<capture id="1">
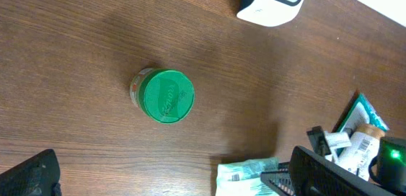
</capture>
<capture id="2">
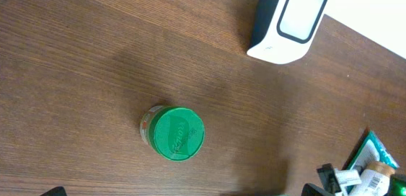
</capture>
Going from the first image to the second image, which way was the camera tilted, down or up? Up
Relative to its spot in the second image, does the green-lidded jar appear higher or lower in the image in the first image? Higher
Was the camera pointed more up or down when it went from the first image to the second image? Up
